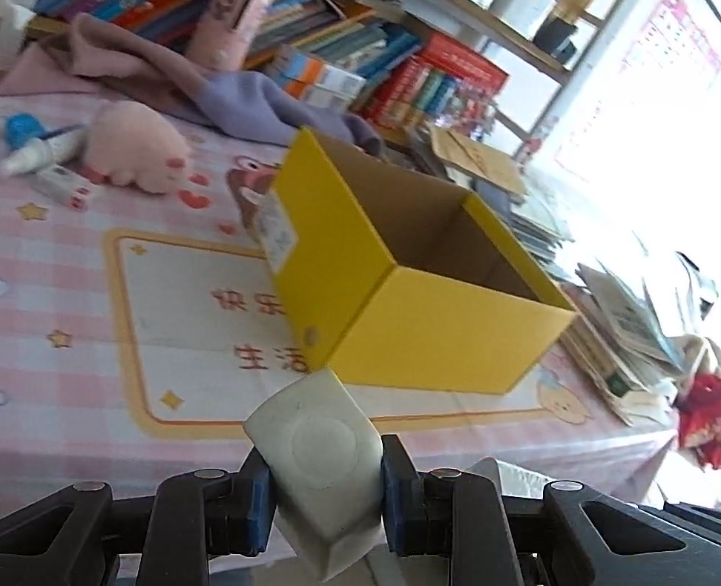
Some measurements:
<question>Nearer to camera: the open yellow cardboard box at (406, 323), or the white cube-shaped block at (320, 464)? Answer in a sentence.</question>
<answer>Comparing how far the open yellow cardboard box at (406, 323) and the white cube-shaped block at (320, 464) are from the camera, the nearer is the white cube-shaped block.</answer>
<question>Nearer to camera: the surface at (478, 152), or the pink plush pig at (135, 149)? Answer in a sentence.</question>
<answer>Comparing how far the surface at (478, 152) and the pink plush pig at (135, 149) are from the camera, the nearer is the pink plush pig at (135, 149).</answer>
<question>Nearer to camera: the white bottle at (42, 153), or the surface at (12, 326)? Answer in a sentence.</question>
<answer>Comparing how far the white bottle at (42, 153) and the surface at (12, 326) are from the camera, the nearer is the surface at (12, 326).</answer>
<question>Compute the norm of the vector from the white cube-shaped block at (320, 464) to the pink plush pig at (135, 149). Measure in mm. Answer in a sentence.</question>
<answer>From the white cube-shaped block at (320, 464) to the pink plush pig at (135, 149) it is 427 mm.</answer>
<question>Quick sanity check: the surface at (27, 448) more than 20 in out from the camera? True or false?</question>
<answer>False.</answer>
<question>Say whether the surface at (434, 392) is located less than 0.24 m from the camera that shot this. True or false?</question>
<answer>False.</answer>
